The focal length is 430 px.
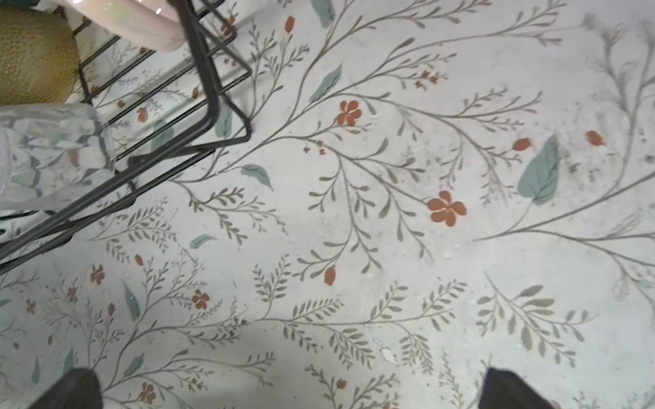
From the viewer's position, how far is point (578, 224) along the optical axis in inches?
8.86

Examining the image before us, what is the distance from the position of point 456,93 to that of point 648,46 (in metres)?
0.09

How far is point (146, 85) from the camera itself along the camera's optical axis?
0.31 m

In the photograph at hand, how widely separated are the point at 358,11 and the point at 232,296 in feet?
0.64

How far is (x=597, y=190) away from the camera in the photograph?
22.1 centimetres

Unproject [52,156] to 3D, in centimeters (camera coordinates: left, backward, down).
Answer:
(17.7, -25.9, -2.9)

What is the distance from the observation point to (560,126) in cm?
22.3

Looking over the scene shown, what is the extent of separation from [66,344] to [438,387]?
0.31 metres

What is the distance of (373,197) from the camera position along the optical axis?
26.0 centimetres

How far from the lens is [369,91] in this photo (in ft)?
0.83

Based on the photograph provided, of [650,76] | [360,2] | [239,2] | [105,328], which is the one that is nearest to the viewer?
[650,76]

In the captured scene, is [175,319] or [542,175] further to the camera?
[175,319]

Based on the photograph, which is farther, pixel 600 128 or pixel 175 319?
pixel 175 319

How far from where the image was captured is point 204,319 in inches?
12.31

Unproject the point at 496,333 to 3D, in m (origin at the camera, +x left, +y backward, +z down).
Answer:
(-0.087, -0.244, 0.061)

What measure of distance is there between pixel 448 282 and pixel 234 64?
0.19 m

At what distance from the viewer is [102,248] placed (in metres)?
0.34

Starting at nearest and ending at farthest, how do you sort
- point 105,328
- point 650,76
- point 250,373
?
point 650,76
point 250,373
point 105,328

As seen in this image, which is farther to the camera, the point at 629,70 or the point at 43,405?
the point at 629,70

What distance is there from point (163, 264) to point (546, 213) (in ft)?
0.84

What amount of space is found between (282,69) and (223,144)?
0.194ft

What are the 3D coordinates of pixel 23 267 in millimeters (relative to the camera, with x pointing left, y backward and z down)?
(282, -382, 53)

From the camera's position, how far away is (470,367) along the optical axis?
0.822ft
